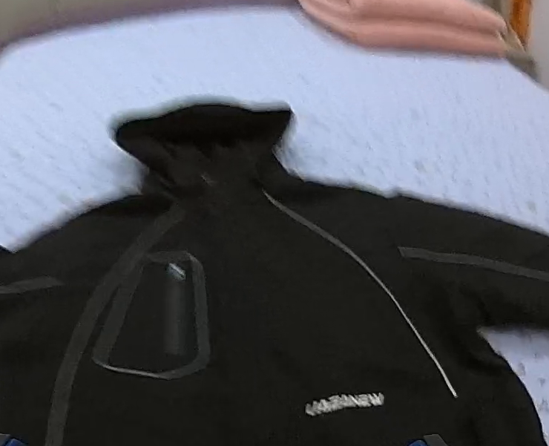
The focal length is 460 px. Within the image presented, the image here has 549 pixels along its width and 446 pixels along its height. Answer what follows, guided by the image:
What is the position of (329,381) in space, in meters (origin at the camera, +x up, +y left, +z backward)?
(-0.137, -0.050, -0.382)

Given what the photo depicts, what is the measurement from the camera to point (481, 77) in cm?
120.3

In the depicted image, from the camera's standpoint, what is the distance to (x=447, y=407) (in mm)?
368

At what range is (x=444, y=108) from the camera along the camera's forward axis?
3.206 ft

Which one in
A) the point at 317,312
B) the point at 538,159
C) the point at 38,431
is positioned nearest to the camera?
the point at 38,431

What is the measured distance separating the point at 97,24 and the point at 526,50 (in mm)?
1968

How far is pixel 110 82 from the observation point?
104.8 cm

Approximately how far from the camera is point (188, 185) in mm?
636

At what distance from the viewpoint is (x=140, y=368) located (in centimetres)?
39.1

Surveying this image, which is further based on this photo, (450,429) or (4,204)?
(4,204)

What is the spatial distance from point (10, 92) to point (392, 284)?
109.6 centimetres

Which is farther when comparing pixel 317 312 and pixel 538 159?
pixel 538 159

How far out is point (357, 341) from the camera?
0.419m

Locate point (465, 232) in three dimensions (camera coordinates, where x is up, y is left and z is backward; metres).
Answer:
(-0.005, -0.251, -0.564)

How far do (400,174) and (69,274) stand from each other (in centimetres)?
53.1

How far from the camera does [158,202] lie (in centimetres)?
60.8

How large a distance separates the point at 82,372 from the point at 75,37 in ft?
4.673

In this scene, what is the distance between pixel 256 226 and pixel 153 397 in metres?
0.261

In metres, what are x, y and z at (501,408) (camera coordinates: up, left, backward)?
(-0.162, -0.219, -0.366)

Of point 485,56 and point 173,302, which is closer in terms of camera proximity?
point 173,302

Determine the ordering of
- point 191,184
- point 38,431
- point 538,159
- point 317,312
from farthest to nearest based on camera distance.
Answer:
point 538,159 > point 191,184 > point 317,312 > point 38,431

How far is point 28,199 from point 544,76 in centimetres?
223.0

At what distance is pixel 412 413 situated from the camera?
1.179ft
